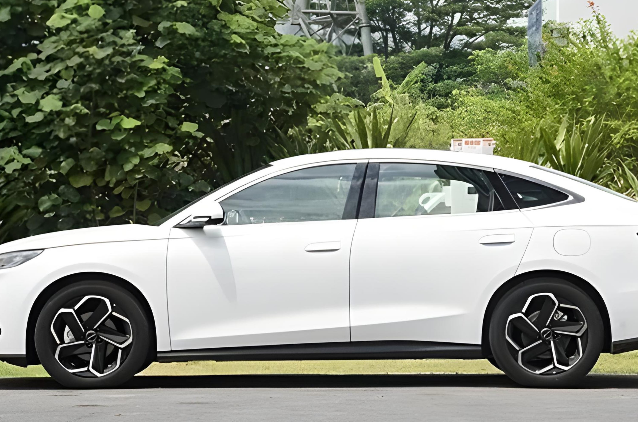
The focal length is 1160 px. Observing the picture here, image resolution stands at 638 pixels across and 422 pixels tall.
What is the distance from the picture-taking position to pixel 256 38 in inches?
461

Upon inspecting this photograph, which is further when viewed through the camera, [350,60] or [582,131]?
[350,60]

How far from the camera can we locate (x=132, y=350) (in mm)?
7413

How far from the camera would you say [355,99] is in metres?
12.9

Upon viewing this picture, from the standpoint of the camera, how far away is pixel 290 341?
7.40 metres

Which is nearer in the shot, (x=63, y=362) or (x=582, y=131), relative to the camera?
(x=63, y=362)

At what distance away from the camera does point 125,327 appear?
293 inches

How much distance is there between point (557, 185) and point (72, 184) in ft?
17.1

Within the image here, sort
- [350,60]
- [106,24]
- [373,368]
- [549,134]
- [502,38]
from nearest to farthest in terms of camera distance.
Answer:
[373,368] → [106,24] → [549,134] → [350,60] → [502,38]

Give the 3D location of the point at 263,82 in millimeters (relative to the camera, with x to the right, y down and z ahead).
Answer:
(-572, -1339, 12078)

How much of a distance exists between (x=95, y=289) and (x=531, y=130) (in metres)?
9.51

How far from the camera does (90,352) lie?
7476mm

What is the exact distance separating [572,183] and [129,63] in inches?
194

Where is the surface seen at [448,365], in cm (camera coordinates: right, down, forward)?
(108, 129, 966)

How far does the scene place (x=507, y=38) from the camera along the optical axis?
74.0 metres

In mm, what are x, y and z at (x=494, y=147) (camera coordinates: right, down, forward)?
(2374, -862, 15759)

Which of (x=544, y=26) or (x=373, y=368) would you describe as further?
(x=544, y=26)

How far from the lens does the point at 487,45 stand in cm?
7454

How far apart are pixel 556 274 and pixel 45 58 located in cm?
597

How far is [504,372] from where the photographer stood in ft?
24.5

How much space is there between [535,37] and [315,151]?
100ft

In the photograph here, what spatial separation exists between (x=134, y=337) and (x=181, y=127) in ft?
13.7

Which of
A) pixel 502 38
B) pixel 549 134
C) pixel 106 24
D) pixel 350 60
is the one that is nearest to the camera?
pixel 106 24
